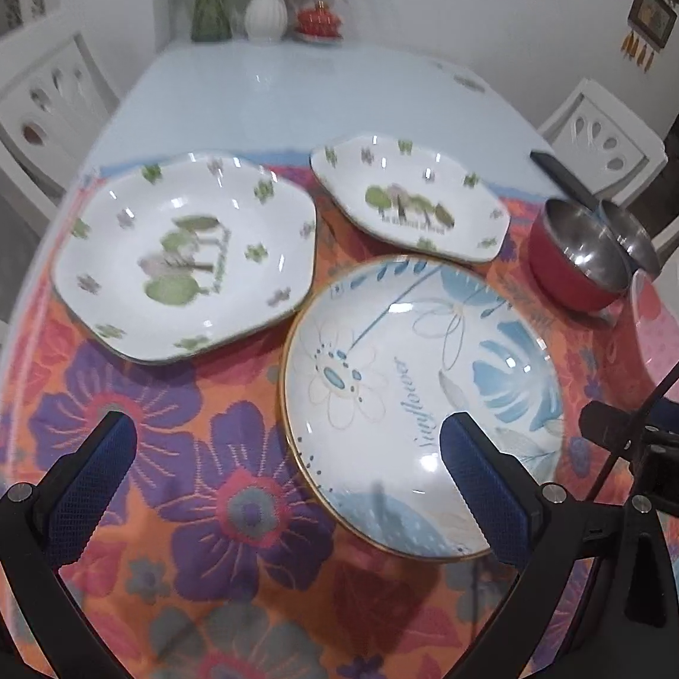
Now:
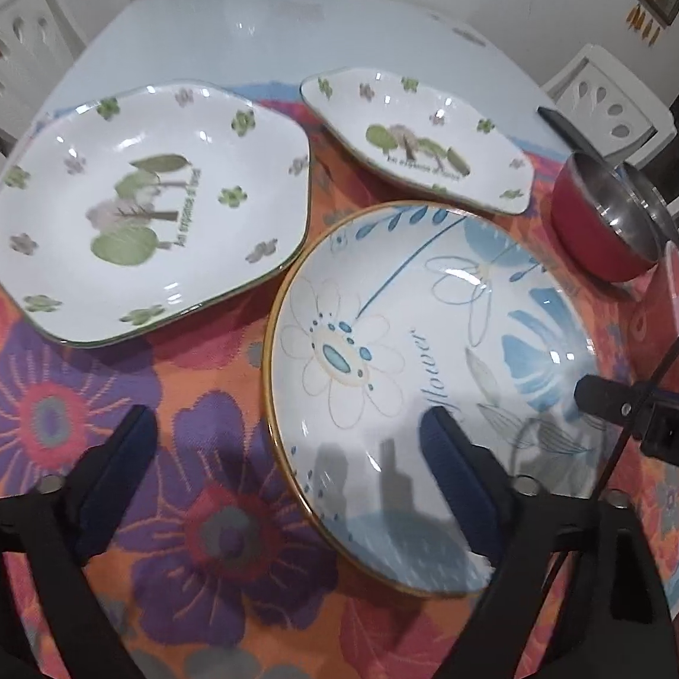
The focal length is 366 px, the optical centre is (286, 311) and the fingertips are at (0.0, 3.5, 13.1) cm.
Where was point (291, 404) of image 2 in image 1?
[299, 410]
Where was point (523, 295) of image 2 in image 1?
[492, 328]
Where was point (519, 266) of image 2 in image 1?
[488, 305]
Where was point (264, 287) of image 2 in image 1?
[280, 325]
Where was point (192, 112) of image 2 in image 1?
[222, 180]
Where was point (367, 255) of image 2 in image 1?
[359, 299]
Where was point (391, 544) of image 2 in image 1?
[376, 519]
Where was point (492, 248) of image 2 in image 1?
[464, 291]
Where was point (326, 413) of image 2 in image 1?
[325, 417]
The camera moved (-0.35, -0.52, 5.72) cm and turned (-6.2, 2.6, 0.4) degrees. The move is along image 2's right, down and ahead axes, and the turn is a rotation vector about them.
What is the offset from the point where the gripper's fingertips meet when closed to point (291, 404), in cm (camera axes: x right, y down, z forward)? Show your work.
In image 1: (299, 410)
Lens distortion: small
With the camera's turn undone = (299, 410) rotated by (6.2, -2.6, -0.4) degrees = (283, 368)
Parallax in y = 368 − 404 = -36 px
Pixels from centre = 368 − 311 = 57 px
Depth = (focal length × move down − pixels from centre × move ahead) / parallax = (366 × (-0.52) − 57 × 5.72) / (-36) = (-190.32 − 326.04) / (-36) = -516.36 / (-36) = 14.3 cm
Right of the camera = (x − centre x) × depth / focal length = (291 − 286) × 14.3 / 366 = 0.2 cm
Down from the camera = (y − centre y) × depth / focal length = (404 − 311) × 14.3 / 366 = 3.6 cm
From the fingertips = (right, down, depth) − fingertips = (0.2, 3.6, 14.3) − (0.0, 3.5, 13.1) = (0.2, 0.1, 1.2) cm
If I closed now, would that point be between the fingertips? maybe
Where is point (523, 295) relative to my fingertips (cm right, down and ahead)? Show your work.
In image 1: (492, 328)
Lens distortion: too large to triangulate
Depth ≈ 19.1 cm
Right of the camera ≈ 14.7 cm
Down from the camera ≈ -1.0 cm
From the fingertips = (right, down, depth) − fingertips = (14.7, -1.0, 19.1) − (0.0, 3.5, 13.1) = (14.7, -4.5, 6.0) cm
If I closed now, would that point be between the fingertips? no
